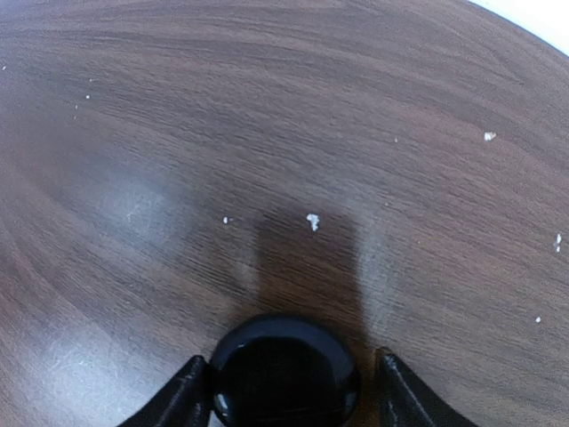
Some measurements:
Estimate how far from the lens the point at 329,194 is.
11.1 cm.

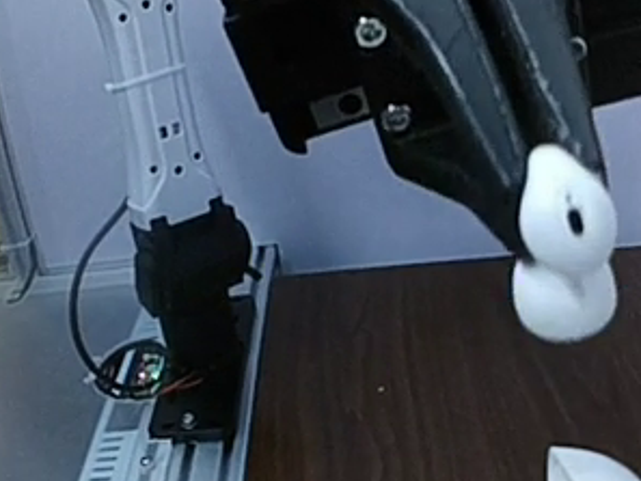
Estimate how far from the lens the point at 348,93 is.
17.2 cm.

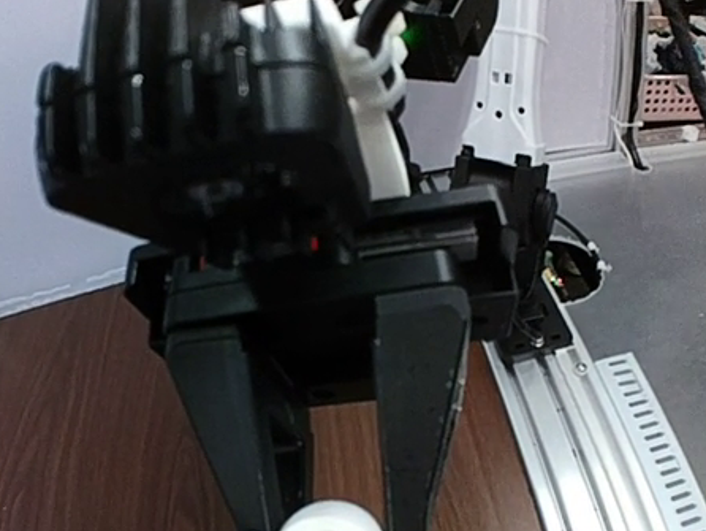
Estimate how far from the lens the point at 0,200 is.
60.6 cm.

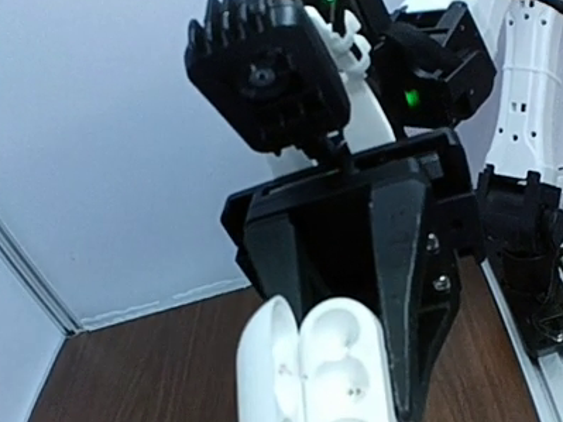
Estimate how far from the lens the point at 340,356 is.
12.2 cm.

